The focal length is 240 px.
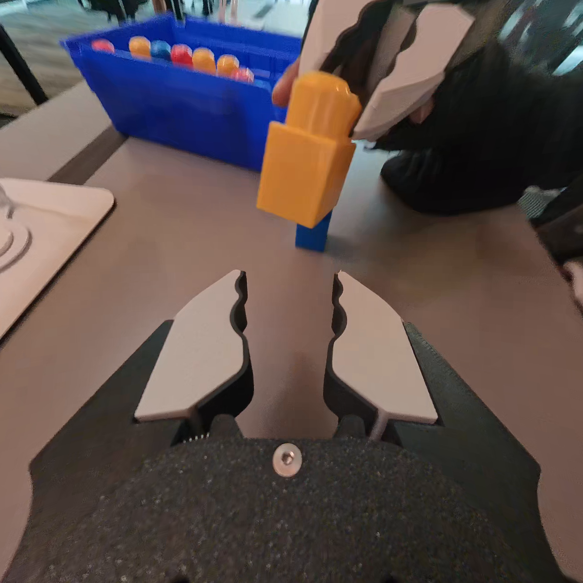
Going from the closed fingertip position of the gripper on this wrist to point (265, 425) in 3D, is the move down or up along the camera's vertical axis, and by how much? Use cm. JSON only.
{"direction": "down", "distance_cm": 10.2}

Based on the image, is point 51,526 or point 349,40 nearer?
point 51,526

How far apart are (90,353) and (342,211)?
288mm

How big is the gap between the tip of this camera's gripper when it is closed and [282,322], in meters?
0.080

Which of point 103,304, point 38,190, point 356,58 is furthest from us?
point 38,190

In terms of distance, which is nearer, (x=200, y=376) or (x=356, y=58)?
(x=200, y=376)

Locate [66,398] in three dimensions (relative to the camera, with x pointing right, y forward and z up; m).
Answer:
(-0.158, 0.172, -0.075)

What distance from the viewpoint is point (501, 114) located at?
0.271m

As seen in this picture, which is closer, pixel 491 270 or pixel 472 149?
pixel 491 270

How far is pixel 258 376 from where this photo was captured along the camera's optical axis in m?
0.188

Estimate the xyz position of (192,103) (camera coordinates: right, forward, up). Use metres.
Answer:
(-0.119, 0.292, 0.224)

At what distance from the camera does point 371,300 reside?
0.340 feet

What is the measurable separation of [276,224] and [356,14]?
0.179 m

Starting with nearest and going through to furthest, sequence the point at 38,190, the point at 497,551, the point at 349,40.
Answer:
the point at 497,551 < the point at 349,40 < the point at 38,190

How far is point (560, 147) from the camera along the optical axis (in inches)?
11.14

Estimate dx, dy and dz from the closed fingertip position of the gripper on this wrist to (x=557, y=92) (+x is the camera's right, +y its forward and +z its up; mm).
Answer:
(290, 122, 207)

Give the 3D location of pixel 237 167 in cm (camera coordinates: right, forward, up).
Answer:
(-7.6, 34.6, 17.6)

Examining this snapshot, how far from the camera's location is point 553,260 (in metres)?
0.274

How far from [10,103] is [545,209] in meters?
3.366

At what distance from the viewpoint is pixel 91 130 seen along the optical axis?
38.4 cm

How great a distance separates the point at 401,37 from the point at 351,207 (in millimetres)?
163

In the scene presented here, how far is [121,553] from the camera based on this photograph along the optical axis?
38 millimetres

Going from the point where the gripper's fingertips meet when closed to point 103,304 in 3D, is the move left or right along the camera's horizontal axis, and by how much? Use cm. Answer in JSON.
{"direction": "left", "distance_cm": 16.4}

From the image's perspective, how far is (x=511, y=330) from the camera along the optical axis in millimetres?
221

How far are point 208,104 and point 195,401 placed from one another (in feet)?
1.113

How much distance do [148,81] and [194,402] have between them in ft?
1.269

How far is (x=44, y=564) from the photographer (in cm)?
3.9
